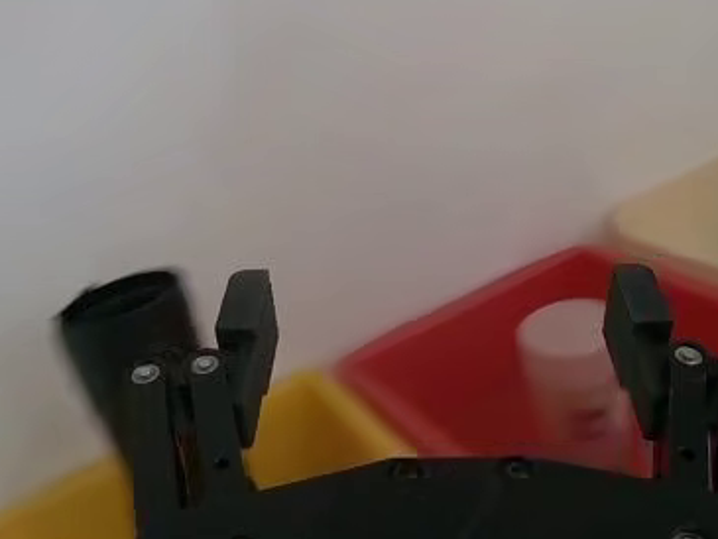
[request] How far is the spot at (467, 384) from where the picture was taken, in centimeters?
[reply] 44.1 cm
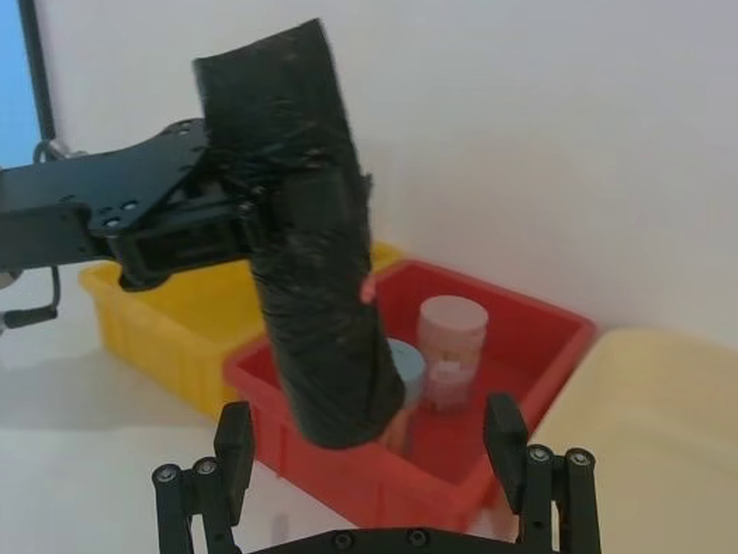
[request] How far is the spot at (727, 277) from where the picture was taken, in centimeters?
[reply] 38.5 cm
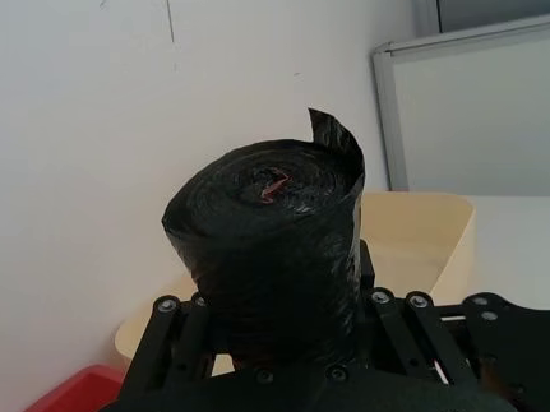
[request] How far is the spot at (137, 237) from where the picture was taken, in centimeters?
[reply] 47.9 cm
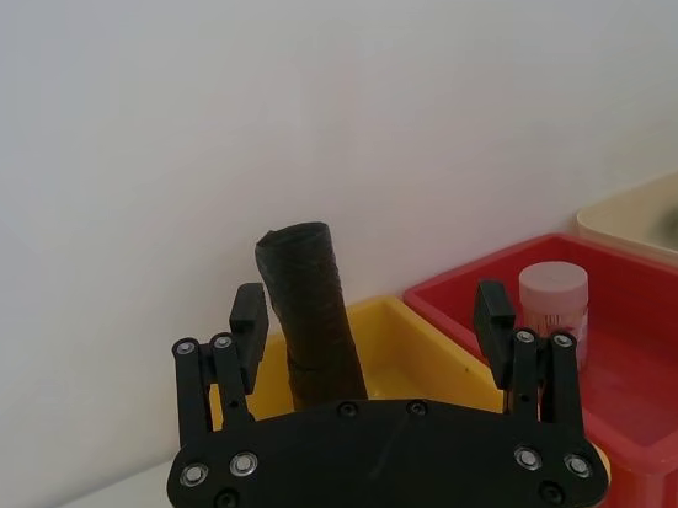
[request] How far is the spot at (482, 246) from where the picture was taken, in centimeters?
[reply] 45.5 cm
